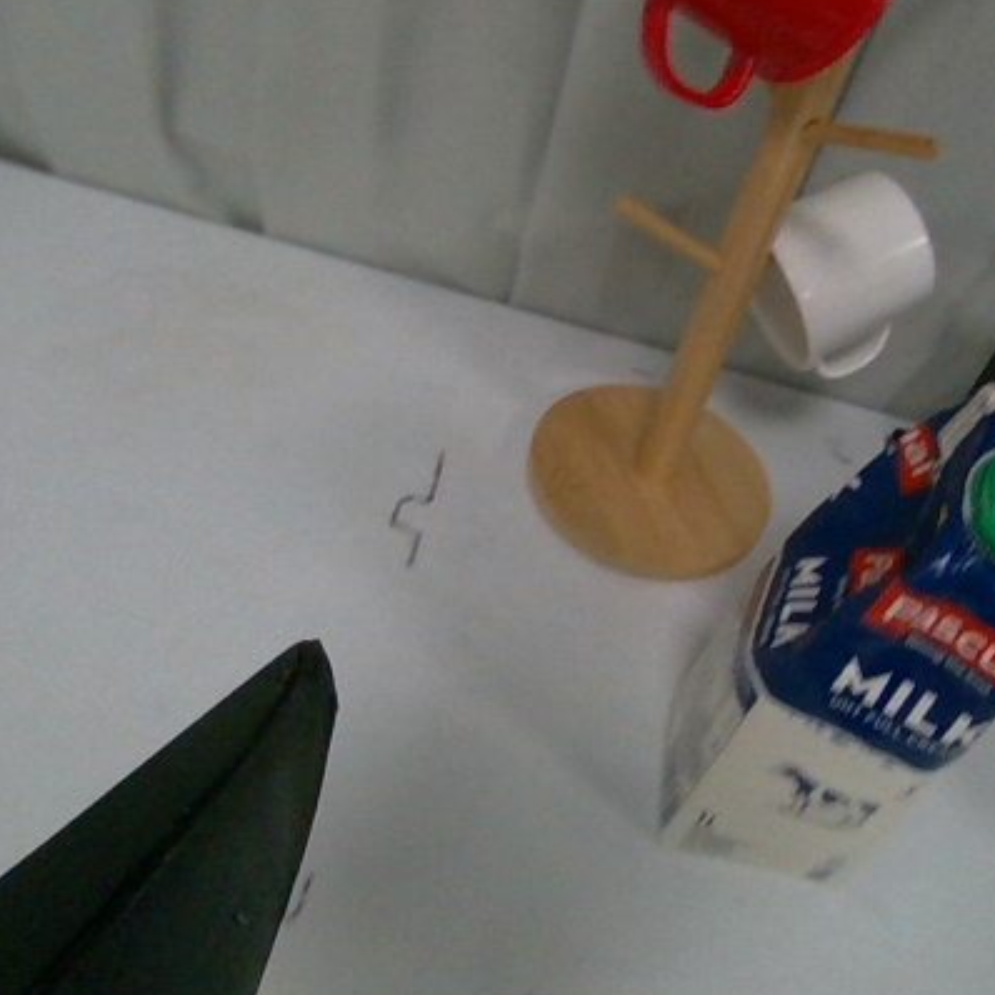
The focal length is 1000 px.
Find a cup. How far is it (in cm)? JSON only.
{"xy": [851, 251], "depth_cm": 41.8}
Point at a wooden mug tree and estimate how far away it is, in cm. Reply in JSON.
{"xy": [646, 478], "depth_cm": 49.7}
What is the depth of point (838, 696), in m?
0.29
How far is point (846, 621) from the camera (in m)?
0.28
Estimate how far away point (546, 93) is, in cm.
46.9
